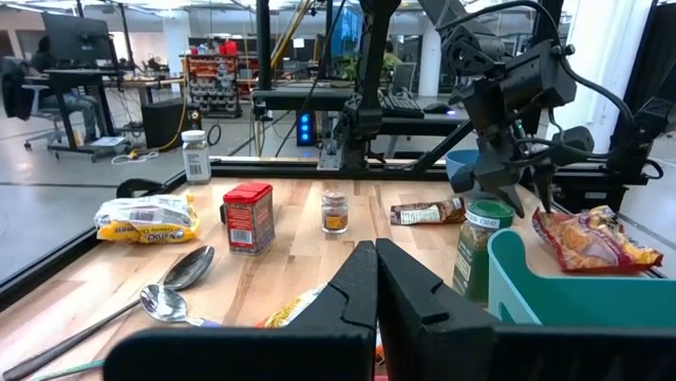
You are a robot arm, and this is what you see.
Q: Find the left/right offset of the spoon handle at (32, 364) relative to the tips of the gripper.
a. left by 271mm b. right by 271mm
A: a
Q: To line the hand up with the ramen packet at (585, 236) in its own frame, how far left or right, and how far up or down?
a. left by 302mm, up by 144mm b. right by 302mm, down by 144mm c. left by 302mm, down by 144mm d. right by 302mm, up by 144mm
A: b
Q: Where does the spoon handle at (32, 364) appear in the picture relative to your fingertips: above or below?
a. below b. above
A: a
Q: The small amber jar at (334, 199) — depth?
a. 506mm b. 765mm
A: a
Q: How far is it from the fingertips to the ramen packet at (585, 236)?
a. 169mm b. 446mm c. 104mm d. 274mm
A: b
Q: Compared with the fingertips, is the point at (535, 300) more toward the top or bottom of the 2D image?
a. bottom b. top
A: a
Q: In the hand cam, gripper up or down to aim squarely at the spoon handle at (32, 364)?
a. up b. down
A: b
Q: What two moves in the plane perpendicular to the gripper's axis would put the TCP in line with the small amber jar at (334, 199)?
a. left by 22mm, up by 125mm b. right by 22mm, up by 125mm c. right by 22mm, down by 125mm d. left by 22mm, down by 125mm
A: d
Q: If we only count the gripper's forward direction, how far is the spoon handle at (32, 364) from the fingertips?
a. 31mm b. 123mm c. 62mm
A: b
